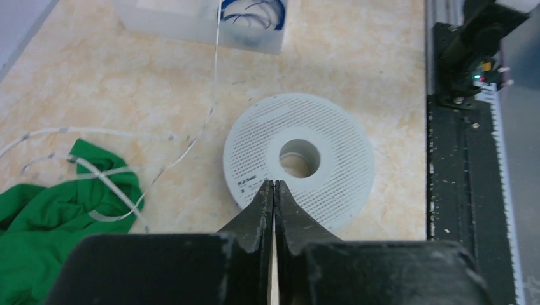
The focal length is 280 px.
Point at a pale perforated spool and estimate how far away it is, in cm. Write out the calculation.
Pixel: (291, 117)
Endpoints: (227, 139), (373, 175)
Size in pixels = sqrt((373 - 227)^2 + (175 - 139)^2) = 150 px
Real size: about 19.8 cm
Depth = focal length * real size / size in pixels = 280 * 19.8 / 150 = 37.0 cm
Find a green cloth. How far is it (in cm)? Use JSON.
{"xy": [46, 220], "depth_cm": 33.7}
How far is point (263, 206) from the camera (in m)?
0.10
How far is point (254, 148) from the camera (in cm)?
36.2
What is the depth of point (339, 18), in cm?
55.1
